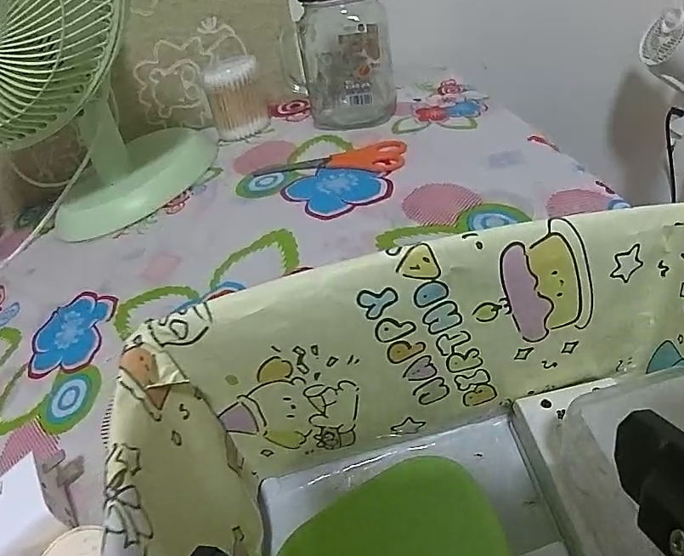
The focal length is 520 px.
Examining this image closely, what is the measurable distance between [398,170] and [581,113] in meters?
0.449

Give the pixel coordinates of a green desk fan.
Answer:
[2,33]

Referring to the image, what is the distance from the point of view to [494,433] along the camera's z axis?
0.640 feet

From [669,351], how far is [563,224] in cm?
7.1

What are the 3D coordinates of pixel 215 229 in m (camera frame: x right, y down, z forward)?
(-0.095, -0.039, 0.384)

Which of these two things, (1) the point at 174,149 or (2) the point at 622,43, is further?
(2) the point at 622,43

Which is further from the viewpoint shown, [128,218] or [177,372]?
[128,218]

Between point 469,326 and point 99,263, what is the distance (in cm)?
33.2

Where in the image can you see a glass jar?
[347, 59]

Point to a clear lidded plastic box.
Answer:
(657,407)

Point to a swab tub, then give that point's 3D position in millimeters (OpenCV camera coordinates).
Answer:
[236,101], at (-108, -177, 494)

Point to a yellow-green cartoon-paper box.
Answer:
(436, 322)

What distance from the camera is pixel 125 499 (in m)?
0.108

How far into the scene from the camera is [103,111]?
42.7cm

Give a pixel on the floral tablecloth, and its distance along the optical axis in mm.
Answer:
(283, 237), 354 mm

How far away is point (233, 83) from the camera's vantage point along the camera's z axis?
1.574 feet

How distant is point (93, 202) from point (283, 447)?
35.9 centimetres

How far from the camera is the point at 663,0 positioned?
58.6cm

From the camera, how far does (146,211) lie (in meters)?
0.433

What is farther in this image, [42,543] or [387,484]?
[42,543]

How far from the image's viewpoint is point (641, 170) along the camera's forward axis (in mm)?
775

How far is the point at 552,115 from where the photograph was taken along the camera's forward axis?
0.681 meters

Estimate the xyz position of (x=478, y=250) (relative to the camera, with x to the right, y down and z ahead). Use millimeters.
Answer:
(40, -9, 151)
